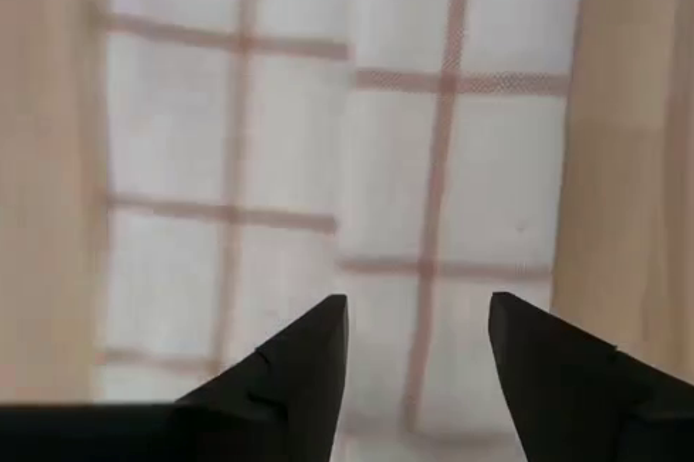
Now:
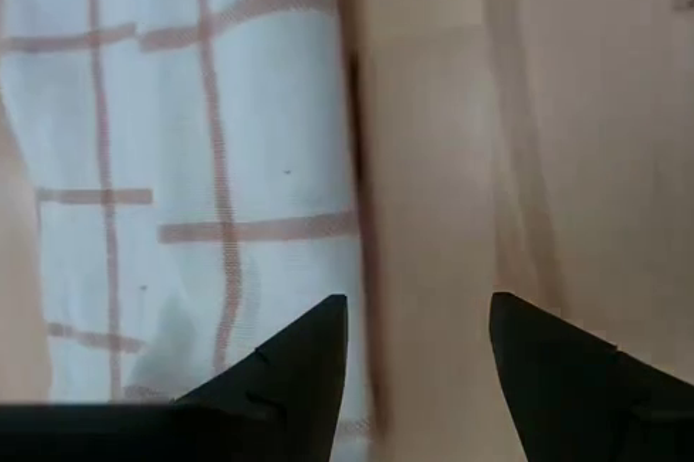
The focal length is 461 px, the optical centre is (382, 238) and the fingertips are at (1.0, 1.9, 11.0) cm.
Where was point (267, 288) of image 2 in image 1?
[458, 324]
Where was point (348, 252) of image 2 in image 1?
[546, 297]
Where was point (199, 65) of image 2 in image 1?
[432, 115]
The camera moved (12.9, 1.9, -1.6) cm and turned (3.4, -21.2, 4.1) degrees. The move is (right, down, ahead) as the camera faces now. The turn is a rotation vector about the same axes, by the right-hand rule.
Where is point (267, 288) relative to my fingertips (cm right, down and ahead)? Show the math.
Match in image 1: (458, 324)
Lens distortion: small
Corrected for the turn = (458, 324) rotated by (-3.4, 21.2, -4.1) degrees = (665, 355)
Shift in x = 665 − 267 = 398 px
Pixels from centre = 665 − 382 = 283 px
Depth = (focal length × move right − pixels from centre × move ahead) ÷ shift = (461 × 12.9 − 283 × (-1.6)) ÷ 398 = (5946.9 − (-452.8)) ÷ 398 = 6399.7 ÷ 398 = 16.1 cm
Right of the camera = (x − centre x) × depth ÷ focal length = (267 − 382) × 16.1 ÷ 461 = -4.0 cm
Down from the camera = (y − centre y) × depth ÷ focal length = (288 − 238) × 16.1 ÷ 461 = 1.7 cm
From the fingertips = (right, down, depth) − fingertips = (-4.0, 1.7, 16.1) − (1.0, 1.9, 11.0) = (-5.0, -0.2, 5.1) cm
Between the fingers? no
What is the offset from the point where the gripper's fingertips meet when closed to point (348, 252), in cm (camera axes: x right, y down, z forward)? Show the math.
Match in image 1: (546, 297)
Lens distortion: small
Corrected for the turn = (546, 297) rotated by (-3.4, 21.2, -4.1) degrees = (789, 321)
Shift in x = 789 − 348 = 441 px
Pixels from centre = 789 − 382 = 407 px
Depth = (focal length × move right − pixels from centre × move ahead) ÷ shift = (461 × 12.9 − 407 × (-1.6)) ÷ 441 = (5946.9 − (-651.2)) ÷ 441 = 6598.1 ÷ 441 = 15.0 cm
Right of the camera = (x − centre x) × depth ÷ focal length = (348 − 382) × 15.0 ÷ 461 = -1.1 cm
Down from the camera = (y − centre y) × depth ÷ focal length = (252 − 238) × 15.0 ÷ 461 = 0.5 cm
From the fingertips = (right, down, depth) − fingertips = (-1.1, 0.5, 15.0) − (1.0, 1.9, 11.0) = (-2.1, -1.4, 4.0) cm
Between the fingers? no
